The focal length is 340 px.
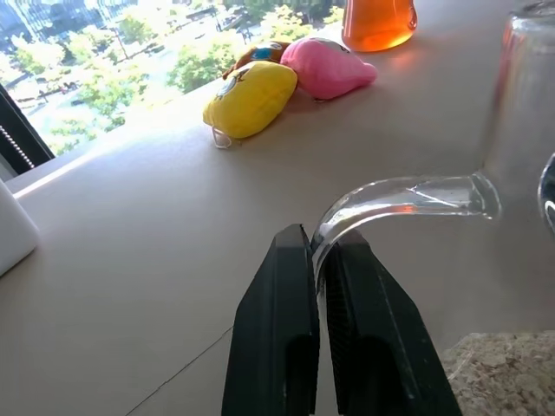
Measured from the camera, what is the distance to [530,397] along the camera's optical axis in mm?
108

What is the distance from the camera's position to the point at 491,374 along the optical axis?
0.12m

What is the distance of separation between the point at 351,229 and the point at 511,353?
0.09 metres

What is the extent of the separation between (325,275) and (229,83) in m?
0.31

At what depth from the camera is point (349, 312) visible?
0.210 feet

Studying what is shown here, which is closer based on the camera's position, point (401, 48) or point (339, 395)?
point (339, 395)

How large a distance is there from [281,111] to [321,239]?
29.1 centimetres

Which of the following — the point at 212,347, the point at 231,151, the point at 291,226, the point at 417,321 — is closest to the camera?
the point at 417,321

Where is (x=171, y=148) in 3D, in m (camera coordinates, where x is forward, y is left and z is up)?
(0.353, 0.111, 0.062)

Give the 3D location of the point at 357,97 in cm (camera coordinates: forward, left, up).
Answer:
(34.1, -7.9, 11.1)

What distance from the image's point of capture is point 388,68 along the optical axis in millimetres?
376

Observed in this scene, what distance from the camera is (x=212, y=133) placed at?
0.35 meters

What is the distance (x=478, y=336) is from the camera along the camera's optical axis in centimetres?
12.7

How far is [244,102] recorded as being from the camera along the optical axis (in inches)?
13.25

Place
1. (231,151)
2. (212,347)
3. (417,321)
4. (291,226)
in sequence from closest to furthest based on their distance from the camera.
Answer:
(417,321) → (291,226) → (212,347) → (231,151)

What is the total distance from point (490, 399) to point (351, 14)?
17.81 inches

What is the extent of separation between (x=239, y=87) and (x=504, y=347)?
0.996 ft

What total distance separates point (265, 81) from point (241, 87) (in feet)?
0.08

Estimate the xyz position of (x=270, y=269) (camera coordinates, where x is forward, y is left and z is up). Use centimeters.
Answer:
(7.5, 0.2, -1.4)

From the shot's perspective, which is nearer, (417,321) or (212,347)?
(417,321)

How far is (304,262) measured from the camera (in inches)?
2.97

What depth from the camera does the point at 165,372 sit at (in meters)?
0.16

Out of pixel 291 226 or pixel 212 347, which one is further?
pixel 212 347
